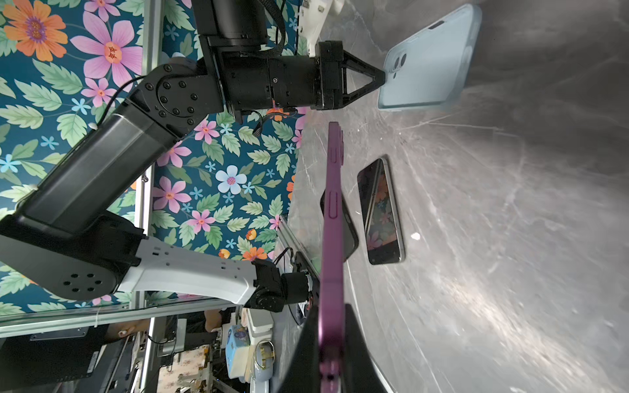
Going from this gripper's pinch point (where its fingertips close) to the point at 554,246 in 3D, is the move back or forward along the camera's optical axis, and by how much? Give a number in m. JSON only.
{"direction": "forward", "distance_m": 0.077}

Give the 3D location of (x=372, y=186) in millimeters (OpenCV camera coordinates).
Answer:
(72, -6, 353)

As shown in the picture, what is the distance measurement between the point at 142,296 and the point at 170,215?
23.2 cm

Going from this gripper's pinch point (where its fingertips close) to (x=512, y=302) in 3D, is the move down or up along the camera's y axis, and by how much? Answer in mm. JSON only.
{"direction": "down", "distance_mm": 40}

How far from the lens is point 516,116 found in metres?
0.20

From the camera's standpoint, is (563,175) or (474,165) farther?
(474,165)

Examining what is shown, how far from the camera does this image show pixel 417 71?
26.0 cm

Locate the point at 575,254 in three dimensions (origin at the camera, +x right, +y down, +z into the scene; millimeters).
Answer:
(181, 44, 161)

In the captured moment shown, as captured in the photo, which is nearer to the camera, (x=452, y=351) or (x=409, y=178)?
(x=452, y=351)

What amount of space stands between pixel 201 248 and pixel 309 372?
794mm

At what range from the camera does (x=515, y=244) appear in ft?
0.63

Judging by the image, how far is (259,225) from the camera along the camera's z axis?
79.2cm

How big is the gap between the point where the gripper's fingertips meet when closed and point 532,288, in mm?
191

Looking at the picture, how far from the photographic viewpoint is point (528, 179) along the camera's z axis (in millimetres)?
190

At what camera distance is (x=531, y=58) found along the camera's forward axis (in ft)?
0.64

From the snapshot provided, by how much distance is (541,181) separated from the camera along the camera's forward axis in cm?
18.2

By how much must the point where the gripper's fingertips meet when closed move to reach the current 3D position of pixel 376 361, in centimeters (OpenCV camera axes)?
(7.2, 18.5, 23.1)

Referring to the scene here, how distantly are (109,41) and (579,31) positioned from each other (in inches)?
32.09

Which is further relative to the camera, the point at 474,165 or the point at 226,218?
the point at 226,218

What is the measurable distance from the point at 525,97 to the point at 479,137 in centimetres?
4.5

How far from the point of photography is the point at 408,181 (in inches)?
11.94

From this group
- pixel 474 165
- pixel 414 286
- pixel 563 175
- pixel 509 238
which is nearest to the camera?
pixel 563 175

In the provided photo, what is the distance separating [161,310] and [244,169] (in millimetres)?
474

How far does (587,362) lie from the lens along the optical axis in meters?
0.15

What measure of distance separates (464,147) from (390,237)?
14.0 cm

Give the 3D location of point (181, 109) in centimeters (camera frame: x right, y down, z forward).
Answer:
(-14.7, -7.7, 22.1)

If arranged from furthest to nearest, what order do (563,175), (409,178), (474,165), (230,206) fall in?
(230,206)
(409,178)
(474,165)
(563,175)
